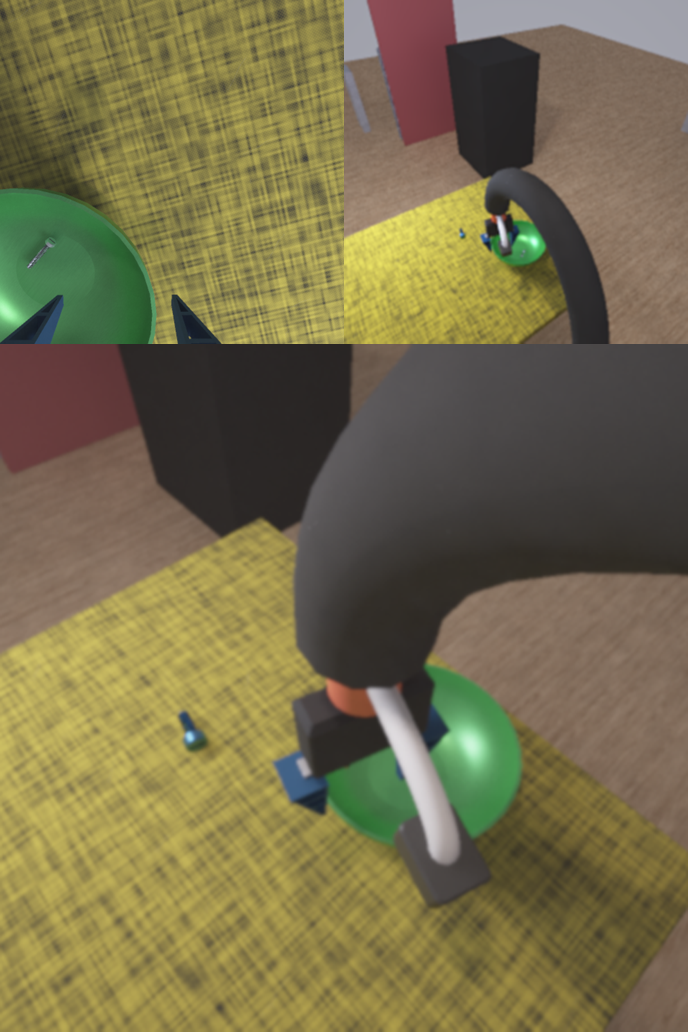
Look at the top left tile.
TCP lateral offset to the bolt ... left by 0.07 m
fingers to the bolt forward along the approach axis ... 0.07 m
